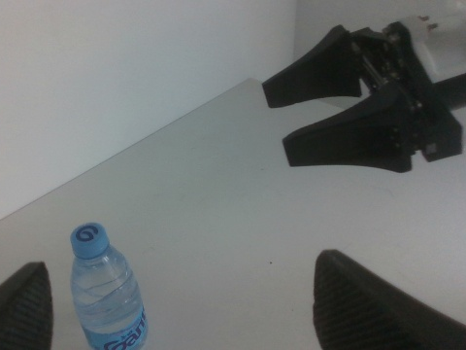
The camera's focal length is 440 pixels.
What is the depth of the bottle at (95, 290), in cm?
39.3
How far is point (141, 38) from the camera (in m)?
0.679
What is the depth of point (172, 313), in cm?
50.1
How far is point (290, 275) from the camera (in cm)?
52.3
